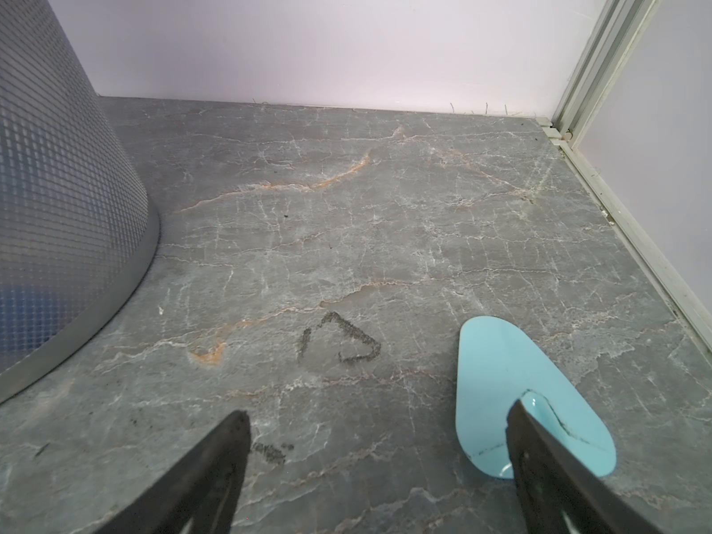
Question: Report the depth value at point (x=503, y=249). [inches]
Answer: 9.1 in

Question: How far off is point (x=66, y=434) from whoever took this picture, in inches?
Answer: 6.3 in

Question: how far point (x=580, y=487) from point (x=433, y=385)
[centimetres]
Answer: 11.3 cm

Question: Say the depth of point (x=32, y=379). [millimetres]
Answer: 174 mm

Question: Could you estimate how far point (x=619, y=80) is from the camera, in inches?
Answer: 12.7 in

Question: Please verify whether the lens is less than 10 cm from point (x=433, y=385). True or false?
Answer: False

